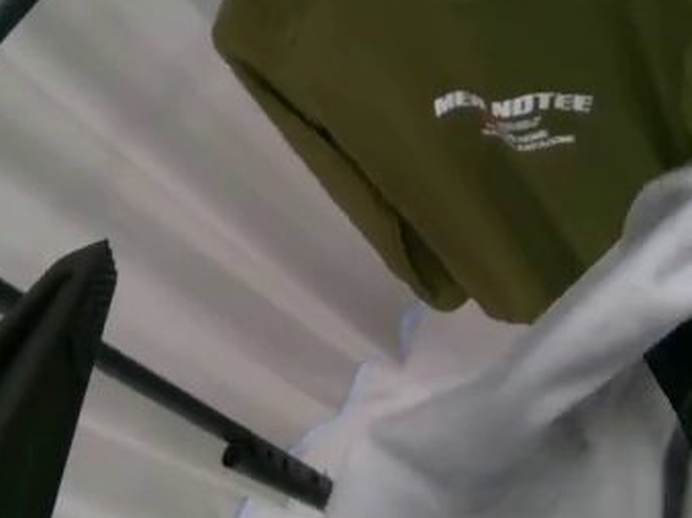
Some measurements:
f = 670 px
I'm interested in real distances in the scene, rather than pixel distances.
How far off is the point at (503, 129) from the point at (233, 378)? Answer in a sentence.

Between the point at (233, 378) and the point at (503, 129), the distance is 84.7 centimeters.

what is distance of the point at (233, 378) to the camera
Answer in a sentence.

From where the picture was taken, the point at (233, 378) is about 129.5 centimeters away.

What is the distance between the camera and the point at (521, 133)? Answer in a sentence.

The distance between the lens and the point at (521, 133) is 61.9 centimeters.

Is the point at (31, 86) further away from the camera than the point at (503, 129)?

Yes

Find the real distance, not the image one, between the point at (546, 58) and the point at (521, 133). Answer in a sentence.

In the real scene, the point at (546, 58) and the point at (521, 133) are separated by 8.8 centimeters, point to point.

From where this photo was taken, how far away is the point at (497, 245)? Answer in a sentence.

The estimated depth of the point at (497, 245) from the camera is 75.2 centimeters.

Can you see whether the point at (256, 141) or the point at (546, 58) is farther from the camera? Answer in a sentence.

Of the point at (256, 141) and the point at (546, 58), the more distant from the viewpoint is the point at (256, 141).

